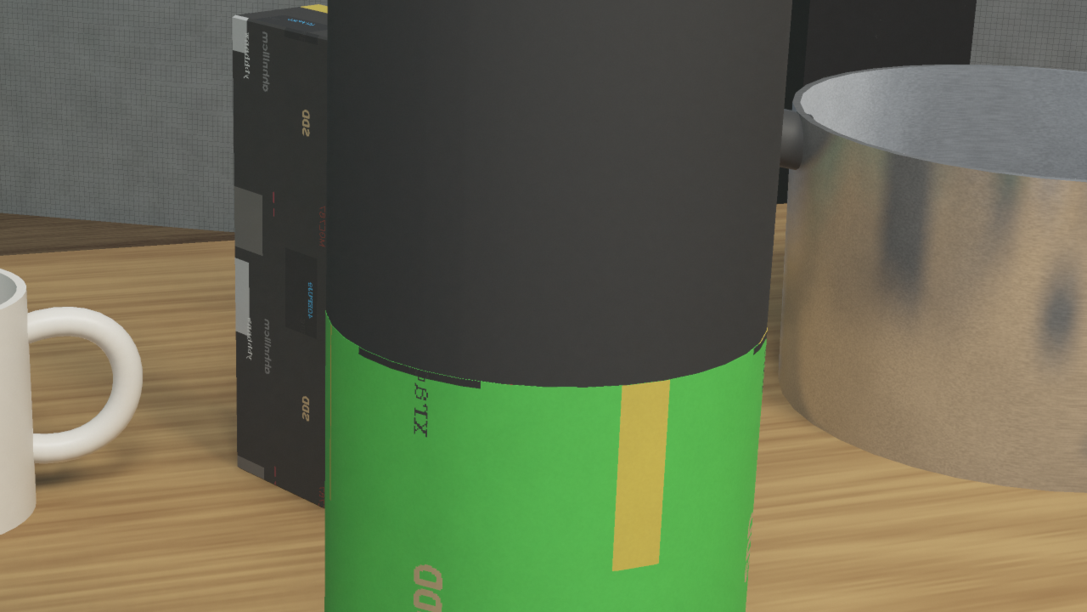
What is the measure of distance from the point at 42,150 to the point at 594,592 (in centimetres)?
335.2

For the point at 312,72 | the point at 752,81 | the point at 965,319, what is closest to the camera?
the point at 752,81

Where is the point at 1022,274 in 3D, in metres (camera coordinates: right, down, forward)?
(0.166, -0.011, 0.691)

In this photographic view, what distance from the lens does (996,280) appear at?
0.695 m

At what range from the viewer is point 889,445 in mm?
736

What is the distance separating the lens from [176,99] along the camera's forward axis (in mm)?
3511

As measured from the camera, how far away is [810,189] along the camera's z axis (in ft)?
2.463

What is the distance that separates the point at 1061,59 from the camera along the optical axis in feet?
10.663

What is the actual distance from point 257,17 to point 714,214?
32.9cm

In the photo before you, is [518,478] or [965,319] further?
[965,319]

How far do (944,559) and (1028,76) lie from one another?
285mm

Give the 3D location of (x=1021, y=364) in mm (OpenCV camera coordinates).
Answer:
(168, 20, 701)

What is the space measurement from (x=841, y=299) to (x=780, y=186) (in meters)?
0.850

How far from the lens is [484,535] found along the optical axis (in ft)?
1.207

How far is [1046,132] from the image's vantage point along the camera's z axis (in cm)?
86.7

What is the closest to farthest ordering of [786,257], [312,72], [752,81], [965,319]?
[752,81] < [312,72] < [965,319] < [786,257]

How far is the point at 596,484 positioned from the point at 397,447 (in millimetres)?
38

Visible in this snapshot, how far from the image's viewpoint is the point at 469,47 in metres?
0.341

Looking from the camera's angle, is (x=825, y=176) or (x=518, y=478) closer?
(x=518, y=478)

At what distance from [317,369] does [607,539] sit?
0.307 m

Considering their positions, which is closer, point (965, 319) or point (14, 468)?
point (14, 468)

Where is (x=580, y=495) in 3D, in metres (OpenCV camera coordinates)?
(0.007, 0.035, 0.365)

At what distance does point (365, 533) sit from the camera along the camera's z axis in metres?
0.383
